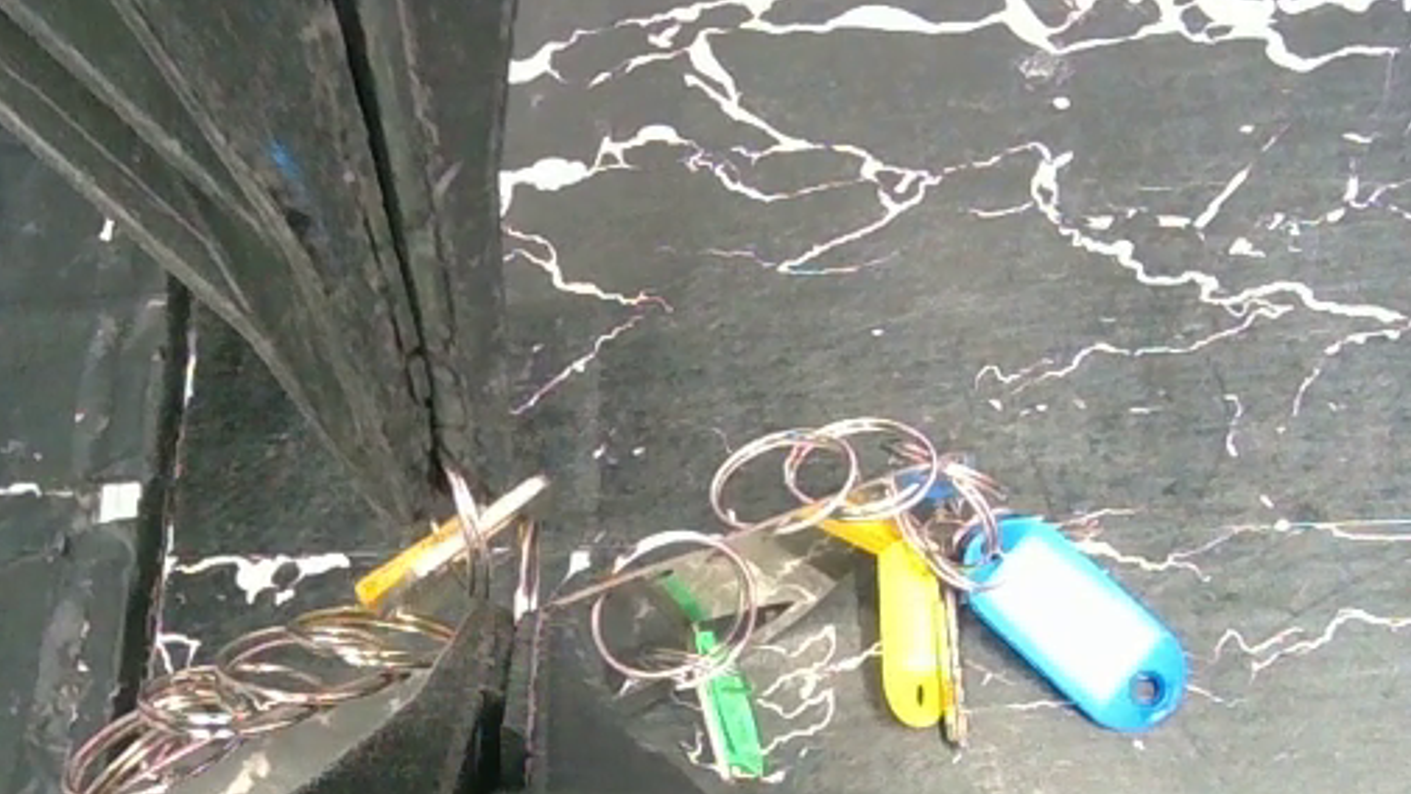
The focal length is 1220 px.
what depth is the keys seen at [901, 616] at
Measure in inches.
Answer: I'd estimate 9.2 inches.
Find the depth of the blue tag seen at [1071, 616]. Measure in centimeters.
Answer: The depth is 22.5 centimeters.
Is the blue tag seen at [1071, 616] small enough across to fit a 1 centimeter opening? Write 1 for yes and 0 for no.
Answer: 0
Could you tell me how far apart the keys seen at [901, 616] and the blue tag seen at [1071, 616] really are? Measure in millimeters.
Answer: Approximately 31 millimeters.
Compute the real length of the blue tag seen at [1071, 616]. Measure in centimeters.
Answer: Looks like 4.4 centimeters.
